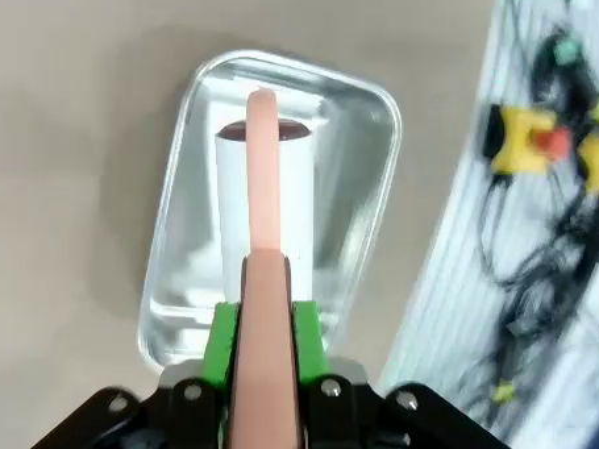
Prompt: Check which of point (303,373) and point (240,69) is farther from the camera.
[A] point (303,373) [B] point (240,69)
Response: B

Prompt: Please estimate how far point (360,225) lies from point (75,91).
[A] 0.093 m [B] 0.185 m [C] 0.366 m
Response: B

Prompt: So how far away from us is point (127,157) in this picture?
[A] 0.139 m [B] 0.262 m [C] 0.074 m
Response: B

